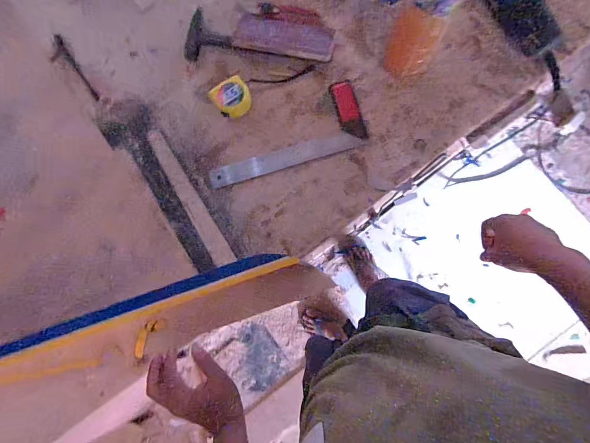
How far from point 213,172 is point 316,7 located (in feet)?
1.220

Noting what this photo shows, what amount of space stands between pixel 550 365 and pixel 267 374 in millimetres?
1030

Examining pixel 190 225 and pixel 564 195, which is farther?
pixel 564 195

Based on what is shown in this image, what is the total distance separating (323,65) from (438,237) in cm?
92.5

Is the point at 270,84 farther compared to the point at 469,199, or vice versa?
the point at 469,199

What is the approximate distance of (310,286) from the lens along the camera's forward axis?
4.376ft

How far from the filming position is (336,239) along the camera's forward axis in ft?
4.458

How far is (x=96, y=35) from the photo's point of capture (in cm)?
65.9

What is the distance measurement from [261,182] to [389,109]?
0.270 meters

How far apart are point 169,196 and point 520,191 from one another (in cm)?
130.1

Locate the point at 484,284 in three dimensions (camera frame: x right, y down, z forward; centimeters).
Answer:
(71.3, 23.8, 127.2)

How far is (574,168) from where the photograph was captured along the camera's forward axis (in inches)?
51.28

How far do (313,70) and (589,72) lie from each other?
4.334ft

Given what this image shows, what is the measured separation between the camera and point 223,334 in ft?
4.351

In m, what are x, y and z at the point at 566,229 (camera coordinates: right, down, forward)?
(1.016, 0.032, 1.265)

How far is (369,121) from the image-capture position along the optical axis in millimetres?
617

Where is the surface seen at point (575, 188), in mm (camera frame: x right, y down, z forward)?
(1085, -127, 1304)

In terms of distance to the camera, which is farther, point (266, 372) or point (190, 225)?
point (266, 372)

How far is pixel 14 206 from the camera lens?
0.657m

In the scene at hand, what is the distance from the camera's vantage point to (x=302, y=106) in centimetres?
62.8

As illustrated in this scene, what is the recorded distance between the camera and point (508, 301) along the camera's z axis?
1253 millimetres
